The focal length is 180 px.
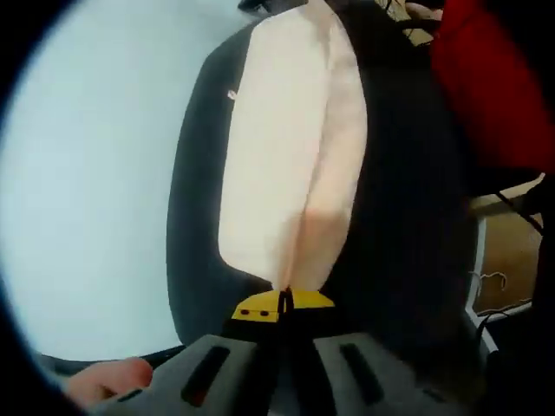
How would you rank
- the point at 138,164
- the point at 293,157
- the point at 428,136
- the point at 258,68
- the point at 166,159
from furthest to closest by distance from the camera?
the point at 166,159 > the point at 138,164 > the point at 258,68 > the point at 293,157 > the point at 428,136

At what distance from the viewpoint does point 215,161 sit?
1.192 feet

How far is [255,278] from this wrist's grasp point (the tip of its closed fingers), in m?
0.164

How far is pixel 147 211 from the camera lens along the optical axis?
0.459m

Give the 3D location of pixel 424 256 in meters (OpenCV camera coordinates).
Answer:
(0.147, 0.050, 0.143)

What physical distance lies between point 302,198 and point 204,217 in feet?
0.771

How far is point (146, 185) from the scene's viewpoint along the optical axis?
1.482ft

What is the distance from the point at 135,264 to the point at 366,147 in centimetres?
63.4

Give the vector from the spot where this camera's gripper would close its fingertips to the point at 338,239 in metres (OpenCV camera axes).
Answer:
(0.061, -0.018, 0.059)

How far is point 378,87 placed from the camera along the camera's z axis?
18.1cm

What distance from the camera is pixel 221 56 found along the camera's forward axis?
1.521 ft

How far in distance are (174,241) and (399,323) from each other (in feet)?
1.777

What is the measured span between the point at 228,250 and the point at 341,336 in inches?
11.00

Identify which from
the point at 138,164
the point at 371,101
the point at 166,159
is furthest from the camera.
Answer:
the point at 166,159

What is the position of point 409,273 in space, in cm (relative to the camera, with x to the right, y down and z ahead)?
(13.4, 6.9, 15.0)

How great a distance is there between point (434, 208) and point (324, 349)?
0.176 m

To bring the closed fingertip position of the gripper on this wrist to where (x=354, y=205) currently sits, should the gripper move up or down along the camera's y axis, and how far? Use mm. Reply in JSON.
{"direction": "up", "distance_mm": 53}

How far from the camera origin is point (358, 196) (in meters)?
0.184

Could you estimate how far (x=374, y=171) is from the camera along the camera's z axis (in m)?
0.186

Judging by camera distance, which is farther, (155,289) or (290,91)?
(155,289)

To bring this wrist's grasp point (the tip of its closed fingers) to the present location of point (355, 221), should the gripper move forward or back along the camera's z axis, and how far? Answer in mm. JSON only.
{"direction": "forward", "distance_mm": 63}

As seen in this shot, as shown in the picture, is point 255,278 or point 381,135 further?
point 255,278

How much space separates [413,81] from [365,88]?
0.072 meters

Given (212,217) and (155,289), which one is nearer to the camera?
(212,217)

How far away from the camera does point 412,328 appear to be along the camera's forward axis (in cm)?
13.4

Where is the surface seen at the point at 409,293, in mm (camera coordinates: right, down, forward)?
(136, 91, 146)

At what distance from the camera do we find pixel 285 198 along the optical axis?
25.0cm
